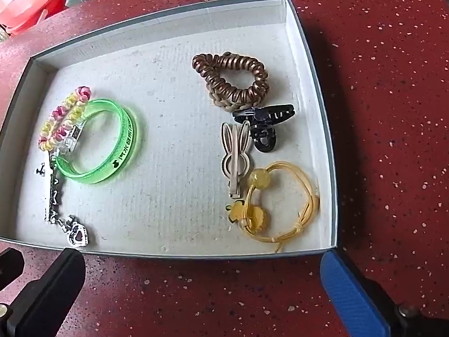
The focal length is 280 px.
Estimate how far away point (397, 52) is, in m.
0.191
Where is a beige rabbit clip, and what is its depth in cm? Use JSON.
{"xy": [236, 136], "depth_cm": 19.0}
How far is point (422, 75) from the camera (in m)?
0.178
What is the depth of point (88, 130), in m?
0.231
